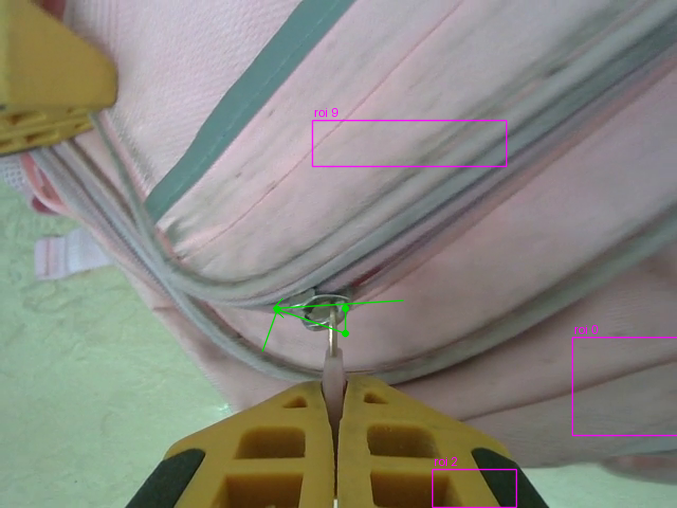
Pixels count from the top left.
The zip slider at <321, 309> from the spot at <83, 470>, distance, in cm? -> 20.7 centimetres
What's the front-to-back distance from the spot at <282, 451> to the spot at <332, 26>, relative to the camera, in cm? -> 2.2 centimetres
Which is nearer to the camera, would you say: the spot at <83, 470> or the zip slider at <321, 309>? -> the zip slider at <321, 309>
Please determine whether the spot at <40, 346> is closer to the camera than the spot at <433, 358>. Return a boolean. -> false
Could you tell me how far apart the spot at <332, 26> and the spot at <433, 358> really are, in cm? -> 8.8 centimetres
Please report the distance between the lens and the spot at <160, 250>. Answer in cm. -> 13.0 centimetres
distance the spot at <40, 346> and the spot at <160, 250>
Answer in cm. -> 17.7 centimetres
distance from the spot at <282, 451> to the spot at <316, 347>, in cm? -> 5.6 centimetres
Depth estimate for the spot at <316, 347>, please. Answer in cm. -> 13.0 centimetres
